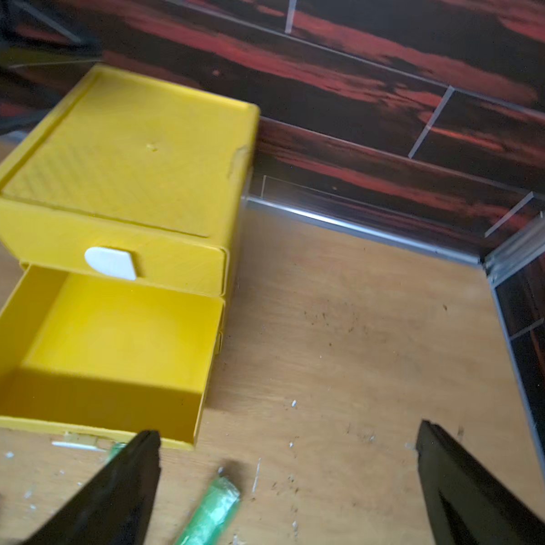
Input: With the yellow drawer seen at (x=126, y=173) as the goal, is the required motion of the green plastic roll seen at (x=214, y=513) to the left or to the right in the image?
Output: Left
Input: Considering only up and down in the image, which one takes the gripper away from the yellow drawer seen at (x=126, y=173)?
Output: Down
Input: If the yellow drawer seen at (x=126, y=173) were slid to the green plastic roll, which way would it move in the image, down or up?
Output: Down
